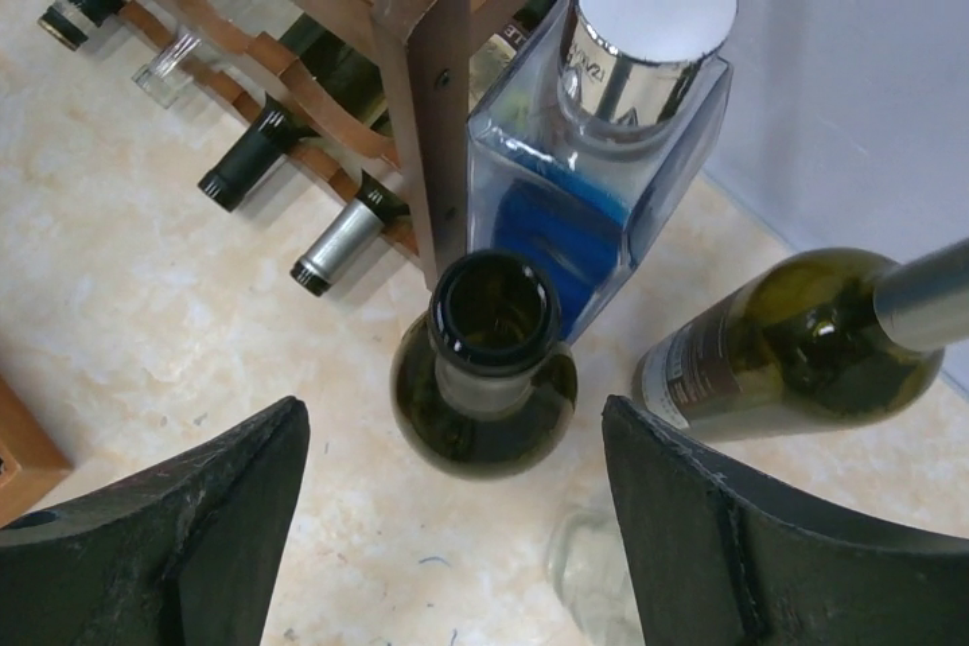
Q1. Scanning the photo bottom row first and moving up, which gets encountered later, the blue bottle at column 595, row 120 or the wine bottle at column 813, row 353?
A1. the blue bottle

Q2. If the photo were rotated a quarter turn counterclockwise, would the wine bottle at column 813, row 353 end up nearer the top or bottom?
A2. top

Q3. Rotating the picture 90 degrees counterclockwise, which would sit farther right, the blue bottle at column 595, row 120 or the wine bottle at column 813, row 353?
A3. the wine bottle

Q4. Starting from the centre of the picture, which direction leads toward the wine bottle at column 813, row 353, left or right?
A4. right

